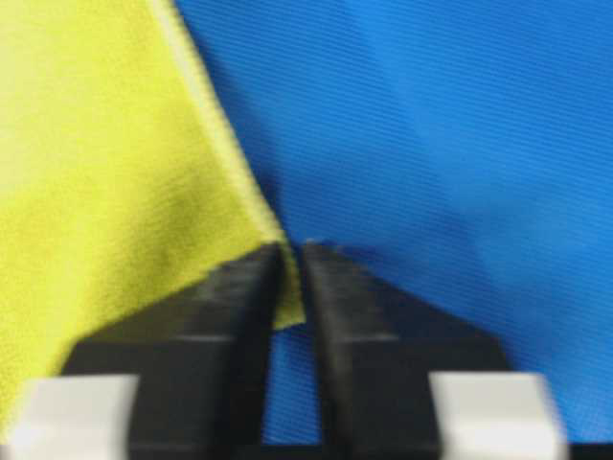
1. Looking at this photo, what's the depth of point (250, 209)? Measure in inches.
about 6.1 inches
2. Need depth of point (350, 116) from the camera. Measure in inches.
about 6.2 inches
3. Quick check: how far is point (576, 389) from point (518, 175)? Measure in inches.
about 2.2 inches
